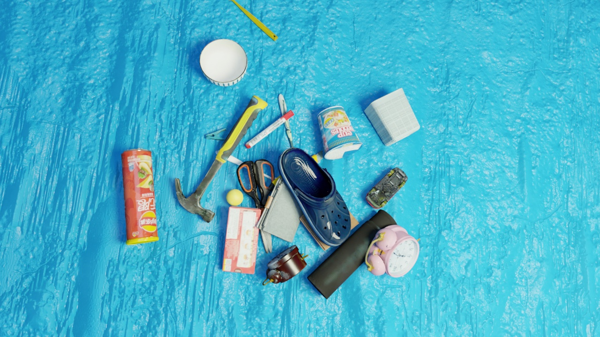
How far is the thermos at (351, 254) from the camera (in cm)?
101.7
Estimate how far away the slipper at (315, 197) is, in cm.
98.3
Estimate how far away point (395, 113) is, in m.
1.031
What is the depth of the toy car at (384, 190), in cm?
106.2
